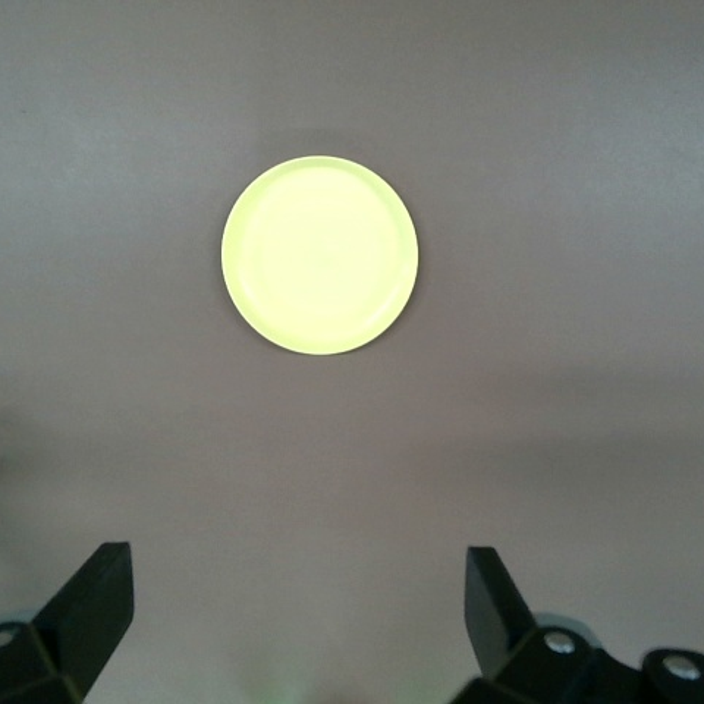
**on the wrist cam picture how far up or down is the yellow plate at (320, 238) from where the fingers aim
No need to be exact.**
13 centimetres up.

**Moving forward 30 centimetres along where it's aimed, does the hand stay short of the yellow plate?**
Yes.

